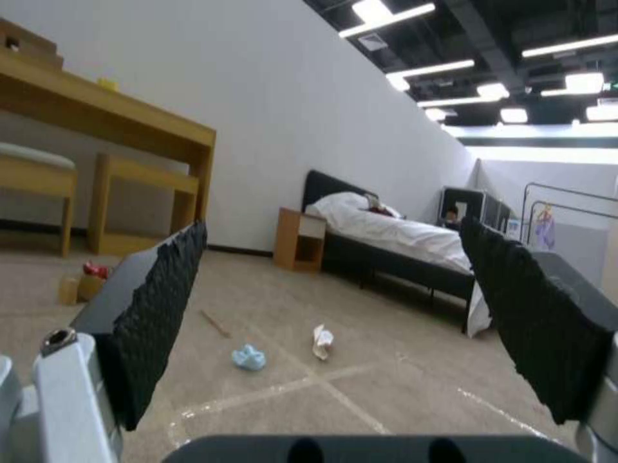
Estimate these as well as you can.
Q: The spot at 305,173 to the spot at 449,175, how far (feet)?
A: 11.7
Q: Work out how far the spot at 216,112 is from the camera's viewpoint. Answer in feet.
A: 9.2
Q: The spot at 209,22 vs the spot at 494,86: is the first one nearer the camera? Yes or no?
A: Yes
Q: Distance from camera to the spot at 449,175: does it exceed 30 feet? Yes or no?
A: No
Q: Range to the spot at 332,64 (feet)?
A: 12.0
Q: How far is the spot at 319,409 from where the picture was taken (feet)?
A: 3.1
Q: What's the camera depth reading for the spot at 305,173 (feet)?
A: 11.7
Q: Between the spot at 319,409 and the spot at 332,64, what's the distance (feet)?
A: 10.8
